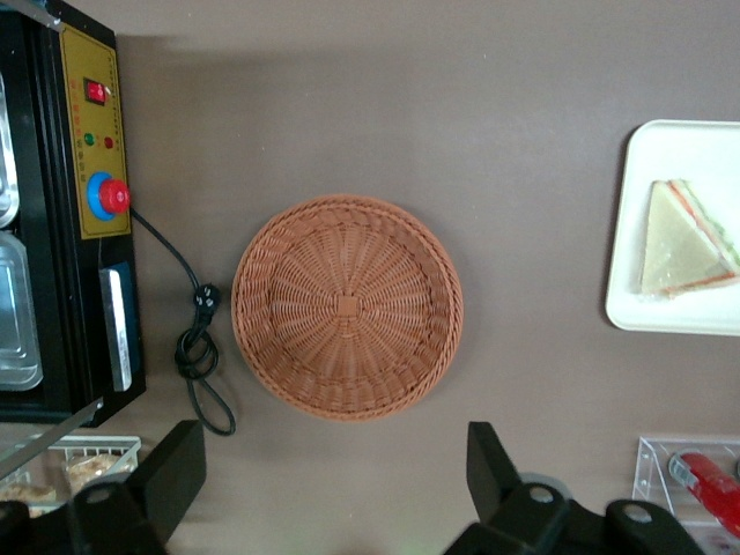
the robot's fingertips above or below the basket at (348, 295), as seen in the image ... below
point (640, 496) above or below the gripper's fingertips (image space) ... below
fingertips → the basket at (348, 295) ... 43.7 cm
